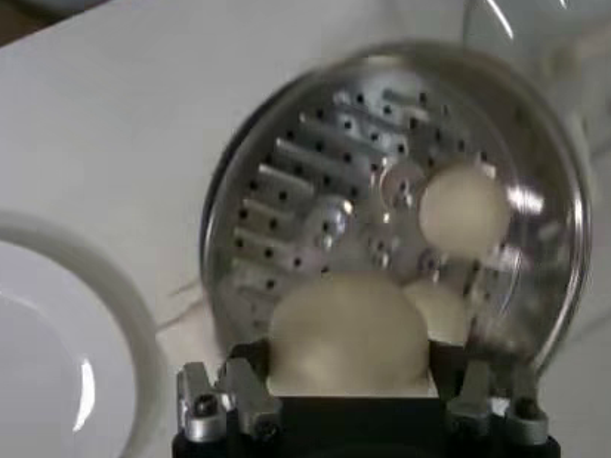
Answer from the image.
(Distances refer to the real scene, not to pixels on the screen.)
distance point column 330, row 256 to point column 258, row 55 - 23cm
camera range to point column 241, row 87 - 50cm
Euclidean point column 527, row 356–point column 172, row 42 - 43cm
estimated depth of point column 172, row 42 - 47cm
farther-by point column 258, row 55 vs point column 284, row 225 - 11cm
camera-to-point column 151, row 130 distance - 48cm
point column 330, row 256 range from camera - 39cm
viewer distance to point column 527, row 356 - 38cm
